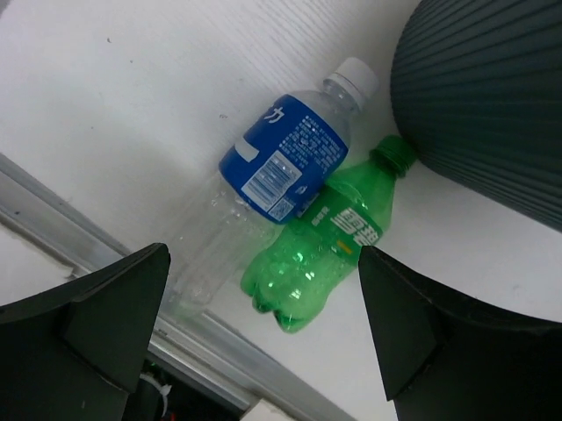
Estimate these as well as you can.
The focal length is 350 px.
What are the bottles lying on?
They are lying on a pale, whitish flat surface.

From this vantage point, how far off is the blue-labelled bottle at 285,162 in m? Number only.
0.209

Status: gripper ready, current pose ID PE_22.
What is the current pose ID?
The current pose ID is PE_22.

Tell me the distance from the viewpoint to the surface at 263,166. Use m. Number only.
0.209

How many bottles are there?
There are two bottles.

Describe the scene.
A clear bottle with a blue label and a smaller green bottle lie side by side on a pale surface. Dark gripper fingers reach in from the bottom, and a large dark ribbed object sits at the upper right. A metallic strip runs along the lower left.

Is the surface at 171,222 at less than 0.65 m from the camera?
yes

